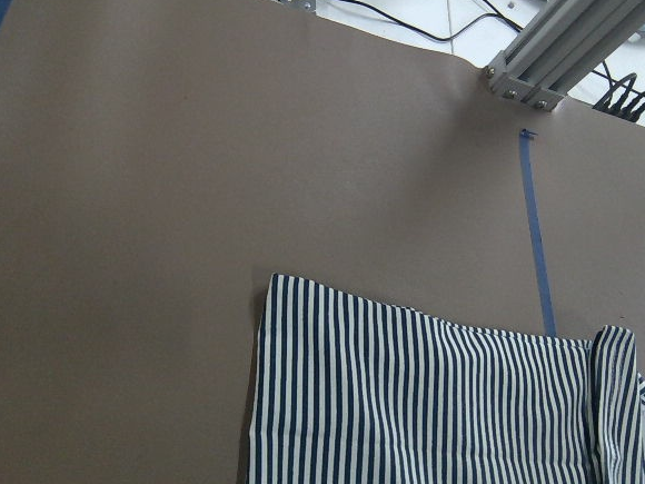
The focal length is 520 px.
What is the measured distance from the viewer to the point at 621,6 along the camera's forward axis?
14.26 inches

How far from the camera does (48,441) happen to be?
24.5 cm

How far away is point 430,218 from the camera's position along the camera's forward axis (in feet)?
1.228

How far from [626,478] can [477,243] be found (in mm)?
183

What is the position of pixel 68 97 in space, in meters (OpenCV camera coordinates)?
(-0.156, -0.089, 0.319)

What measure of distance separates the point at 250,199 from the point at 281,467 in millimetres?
159

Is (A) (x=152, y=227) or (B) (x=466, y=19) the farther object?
(B) (x=466, y=19)

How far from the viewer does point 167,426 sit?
0.868ft

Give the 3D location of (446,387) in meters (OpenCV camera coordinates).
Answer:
(0.077, 0.090, 0.319)

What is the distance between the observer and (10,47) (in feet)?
1.050

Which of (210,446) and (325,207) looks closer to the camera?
(210,446)

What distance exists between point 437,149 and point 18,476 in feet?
1.103

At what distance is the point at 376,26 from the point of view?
1.979 feet

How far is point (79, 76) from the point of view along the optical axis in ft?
1.075

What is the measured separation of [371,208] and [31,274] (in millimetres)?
210

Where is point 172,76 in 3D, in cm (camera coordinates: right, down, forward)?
(-10.1, -11.2, 35.1)

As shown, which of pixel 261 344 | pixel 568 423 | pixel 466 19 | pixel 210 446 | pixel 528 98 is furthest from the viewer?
pixel 466 19

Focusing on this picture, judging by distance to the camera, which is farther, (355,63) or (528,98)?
(528,98)

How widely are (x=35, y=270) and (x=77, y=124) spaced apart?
95 mm

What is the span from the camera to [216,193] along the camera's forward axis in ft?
1.073

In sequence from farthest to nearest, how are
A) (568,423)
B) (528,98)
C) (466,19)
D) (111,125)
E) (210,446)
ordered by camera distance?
(466,19), (528,98), (568,423), (111,125), (210,446)

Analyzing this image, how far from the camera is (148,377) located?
0.271 m

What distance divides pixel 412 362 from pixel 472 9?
1.786ft
